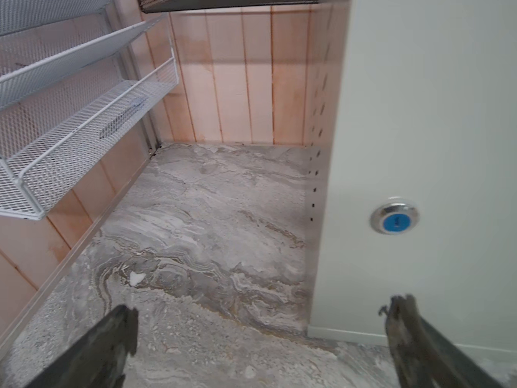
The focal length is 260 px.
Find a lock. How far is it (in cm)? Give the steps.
Location: (394, 217)
Opposite edges: (378, 231), (412, 203)
Apparent span = √((412 - 378)² + (231 - 203)²) = 44 px
Real span ≈ 2.6 cm
Depth = focal length × real span / apparent span = 260 × 2.6 / 44 = 15.4 cm
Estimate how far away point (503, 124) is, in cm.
11.9
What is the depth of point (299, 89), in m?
0.506
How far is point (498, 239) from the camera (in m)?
0.160
